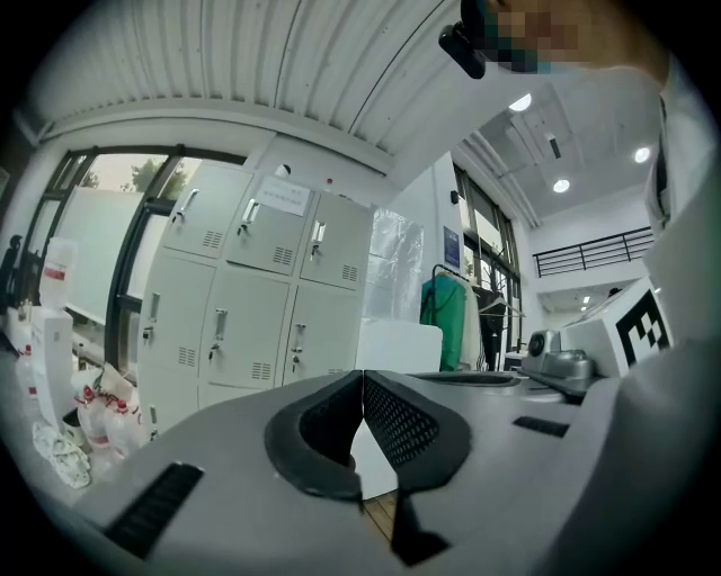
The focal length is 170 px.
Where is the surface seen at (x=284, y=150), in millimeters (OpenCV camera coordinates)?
(-654, -1161, 1135)

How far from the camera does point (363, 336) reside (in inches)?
27.85

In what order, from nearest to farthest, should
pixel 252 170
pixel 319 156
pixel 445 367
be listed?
pixel 252 170
pixel 445 367
pixel 319 156

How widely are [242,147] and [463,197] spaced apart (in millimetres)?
3695

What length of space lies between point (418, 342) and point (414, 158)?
1.50 metres

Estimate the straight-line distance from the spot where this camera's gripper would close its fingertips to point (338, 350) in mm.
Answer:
626

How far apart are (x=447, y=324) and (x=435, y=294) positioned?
0.875 ft

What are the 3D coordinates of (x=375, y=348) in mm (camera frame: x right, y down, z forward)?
(60, 266, 712)

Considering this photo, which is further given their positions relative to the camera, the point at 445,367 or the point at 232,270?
the point at 445,367

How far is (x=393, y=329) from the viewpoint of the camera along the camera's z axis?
765 mm

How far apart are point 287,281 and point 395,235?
696 millimetres

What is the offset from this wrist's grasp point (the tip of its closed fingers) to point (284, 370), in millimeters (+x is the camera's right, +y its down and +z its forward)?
(-305, 270, 474)

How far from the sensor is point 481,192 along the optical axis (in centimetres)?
356.5

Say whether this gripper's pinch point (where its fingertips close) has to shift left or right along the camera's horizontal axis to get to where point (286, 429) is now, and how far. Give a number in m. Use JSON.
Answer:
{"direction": "left", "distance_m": 0.033}

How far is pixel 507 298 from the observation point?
332.3 centimetres

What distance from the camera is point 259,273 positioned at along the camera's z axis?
23.38 inches

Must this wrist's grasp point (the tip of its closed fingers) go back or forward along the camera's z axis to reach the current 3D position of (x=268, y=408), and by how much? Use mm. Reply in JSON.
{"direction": "back", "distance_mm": 54}

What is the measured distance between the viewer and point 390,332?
29.69 inches

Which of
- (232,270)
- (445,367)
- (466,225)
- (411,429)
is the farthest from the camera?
(466,225)

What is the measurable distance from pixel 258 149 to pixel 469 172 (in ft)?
14.28

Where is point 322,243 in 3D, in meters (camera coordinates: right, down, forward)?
(-0.171, -0.191, 0.722)

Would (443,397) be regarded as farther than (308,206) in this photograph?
No

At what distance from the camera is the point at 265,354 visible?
563mm

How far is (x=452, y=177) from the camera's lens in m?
2.24

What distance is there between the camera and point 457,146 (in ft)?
8.94

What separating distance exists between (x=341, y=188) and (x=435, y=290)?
1156 mm

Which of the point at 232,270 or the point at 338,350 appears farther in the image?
the point at 338,350
